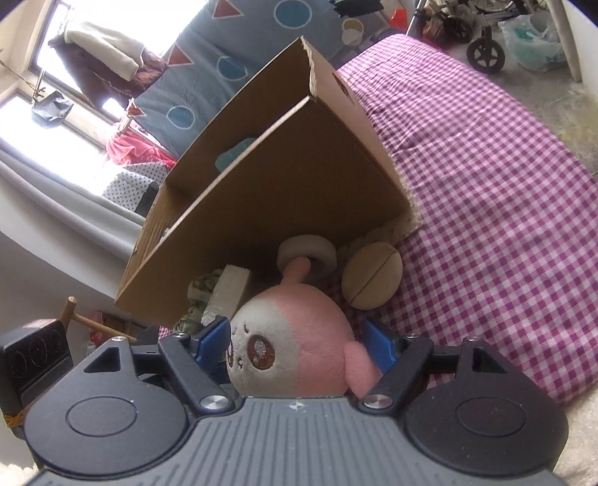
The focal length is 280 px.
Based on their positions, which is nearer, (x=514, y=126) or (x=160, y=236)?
(x=514, y=126)

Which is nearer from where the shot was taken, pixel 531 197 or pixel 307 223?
pixel 531 197

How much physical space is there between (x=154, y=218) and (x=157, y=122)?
1695 mm

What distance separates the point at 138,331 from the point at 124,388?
150.0 centimetres

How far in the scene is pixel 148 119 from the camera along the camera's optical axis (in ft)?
5.371

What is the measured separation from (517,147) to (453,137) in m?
0.061

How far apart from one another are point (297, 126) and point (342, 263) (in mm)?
118

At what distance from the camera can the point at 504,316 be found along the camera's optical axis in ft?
0.396

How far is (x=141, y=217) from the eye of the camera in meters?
1.223

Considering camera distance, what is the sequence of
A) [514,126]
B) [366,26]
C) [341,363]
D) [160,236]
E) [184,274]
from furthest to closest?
[366,26] → [160,236] → [184,274] → [514,126] → [341,363]

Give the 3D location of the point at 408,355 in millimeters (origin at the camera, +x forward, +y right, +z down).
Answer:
(78, 34, 31)

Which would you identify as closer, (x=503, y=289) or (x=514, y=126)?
(x=503, y=289)

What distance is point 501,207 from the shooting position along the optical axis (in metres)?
0.145

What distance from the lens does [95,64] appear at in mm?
848

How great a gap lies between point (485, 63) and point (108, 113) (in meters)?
2.601

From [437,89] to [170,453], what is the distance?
339 millimetres

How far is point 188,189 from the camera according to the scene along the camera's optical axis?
49.9 centimetres

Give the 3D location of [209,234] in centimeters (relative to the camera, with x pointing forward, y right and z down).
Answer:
(21.5, -7.0, -1.7)

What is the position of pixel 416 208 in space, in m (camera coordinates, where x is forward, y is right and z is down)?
(0.197, 0.090, -0.036)

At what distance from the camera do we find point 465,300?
14.3 cm

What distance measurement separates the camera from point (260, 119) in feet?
1.287

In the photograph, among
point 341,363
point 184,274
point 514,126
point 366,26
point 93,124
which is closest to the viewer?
point 341,363

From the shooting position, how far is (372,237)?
0.216 metres
